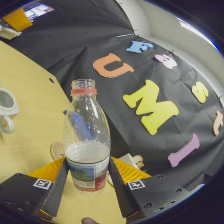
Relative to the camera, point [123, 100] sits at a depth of 73.4 centimetres.
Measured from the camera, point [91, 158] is 9.8 centimetres away.
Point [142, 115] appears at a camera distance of 69.1 centimetres.
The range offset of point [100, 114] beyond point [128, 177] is 3.2 centimetres.
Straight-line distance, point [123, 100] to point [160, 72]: 53.3 centimetres.
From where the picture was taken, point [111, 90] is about 76.8 centimetres away.
